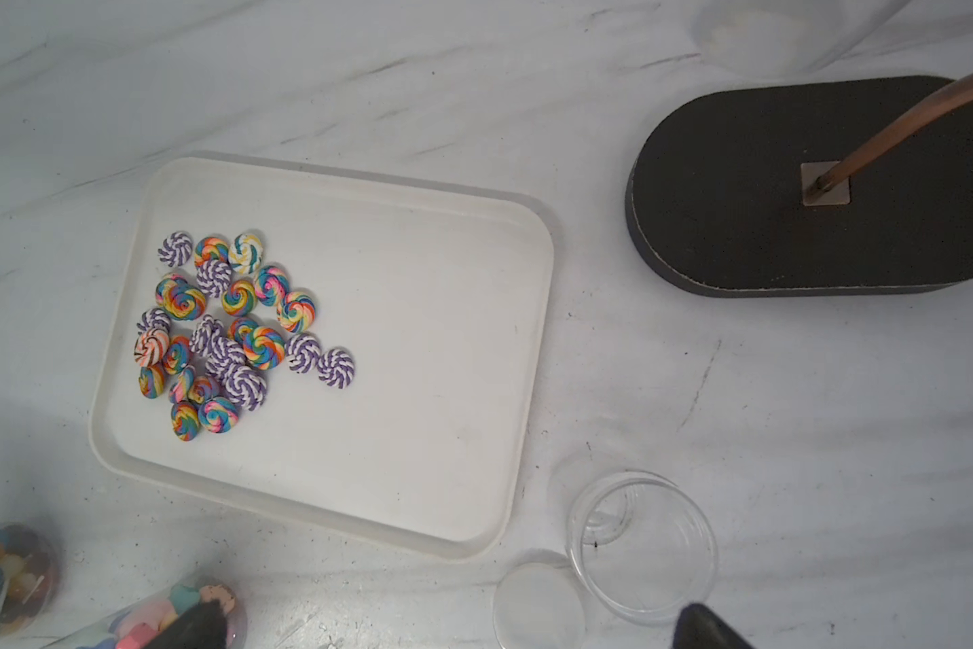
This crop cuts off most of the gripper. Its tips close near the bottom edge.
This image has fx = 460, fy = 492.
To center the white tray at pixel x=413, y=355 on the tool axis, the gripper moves 1.0 in to the left and 1.7 in down.
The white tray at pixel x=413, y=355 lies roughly 8.9 in from the fingertips.
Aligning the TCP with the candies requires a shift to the left.
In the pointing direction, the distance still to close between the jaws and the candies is 9.4 in.
